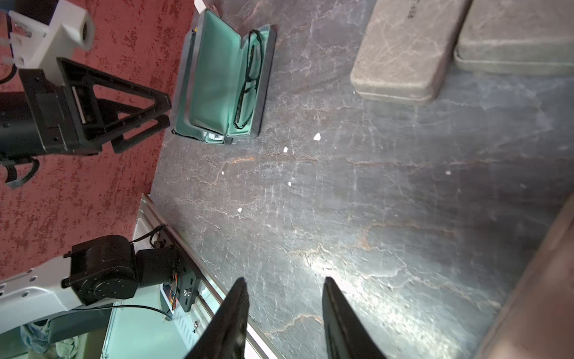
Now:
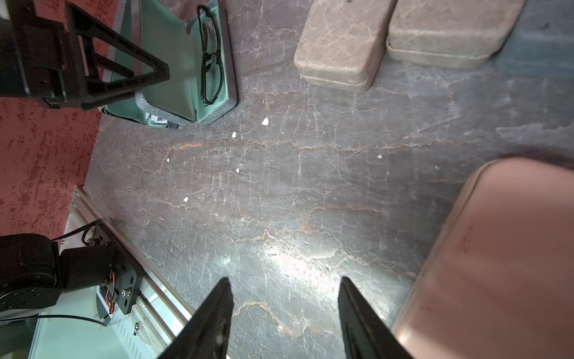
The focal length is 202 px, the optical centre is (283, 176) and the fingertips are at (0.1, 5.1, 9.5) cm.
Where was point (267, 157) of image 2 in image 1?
[320, 171]
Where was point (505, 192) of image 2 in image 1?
out of view
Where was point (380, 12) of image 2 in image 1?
[448, 25]
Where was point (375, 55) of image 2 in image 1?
[442, 68]
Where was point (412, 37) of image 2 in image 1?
[489, 48]
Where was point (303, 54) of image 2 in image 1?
[361, 72]
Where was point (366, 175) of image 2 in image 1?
[432, 192]
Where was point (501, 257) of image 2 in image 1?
out of view
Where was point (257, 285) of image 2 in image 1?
[312, 298]
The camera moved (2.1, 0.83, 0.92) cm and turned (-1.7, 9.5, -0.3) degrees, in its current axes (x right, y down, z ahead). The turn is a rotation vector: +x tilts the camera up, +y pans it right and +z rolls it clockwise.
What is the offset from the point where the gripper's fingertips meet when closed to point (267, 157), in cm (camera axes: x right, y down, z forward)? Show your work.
Same point in image 1: (320, 171)
Lens distortion: small
With the camera's turn undone = (320, 171) rotated by (1.7, -9.5, 0.3) degrees = (286, 165)
Disparity in x = 286 - 267 = 19 px
Pixels from centre = 286 - 283 = 3 px
Depth = (focal length · move right - pixels from centre · move ahead) / disparity = (202 · 2.1 - 3 · 0.92) / 19 = (424.2 - 2.76) / 19 = 421.44 / 19 = 22.2 cm
Right of the camera = (x - centre x) · depth / focal length = (267 - 283) · 22.2 / 202 = -1.8 cm
Down from the camera = (y - centre y) · depth / focal length = (157 - 176) · 22.2 / 202 = -2.1 cm
Offset = (right, down, depth) - fingertips = (-1.8, -2.1, 22.2) - (0.1, 5.1, 9.5) = (-1.9, -7.2, 12.7) cm
Is that point where the fingertips would close? no
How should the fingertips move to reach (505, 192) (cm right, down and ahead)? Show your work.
Same point in image 1: out of view, so can't triangulate
Estimated depth ≈ 10.5 cm
Right of the camera = (x - centre x) · depth / focal length = (505 - 283) · 10.5 / 202 = 11.5 cm
Down from the camera = (y - centre y) · depth / focal length = (192 - 176) · 10.5 / 202 = 0.8 cm
Offset = (right, down, depth) - fingertips = (11.5, 0.8, 10.5) - (0.1, 5.1, 9.5) = (11.4, -4.3, 1.0) cm
Is that point where the fingertips would close? no
